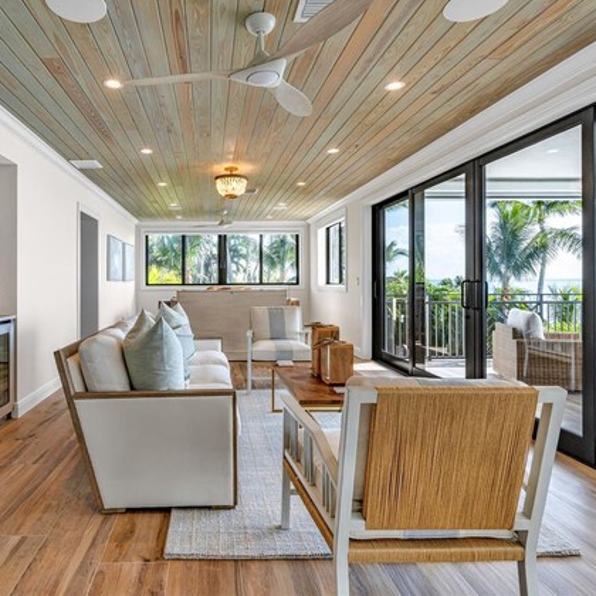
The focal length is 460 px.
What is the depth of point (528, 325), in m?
3.398
